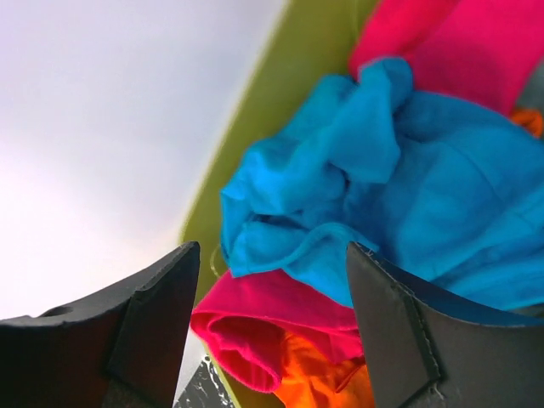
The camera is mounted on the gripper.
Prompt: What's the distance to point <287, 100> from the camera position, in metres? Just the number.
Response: 0.306

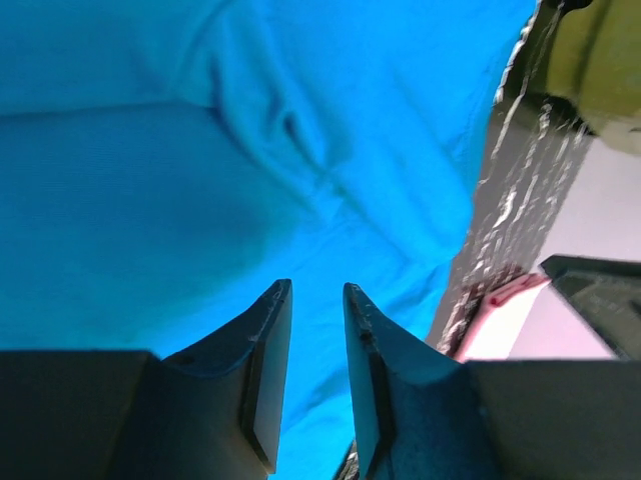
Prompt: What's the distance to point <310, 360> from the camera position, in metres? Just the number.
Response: 0.221

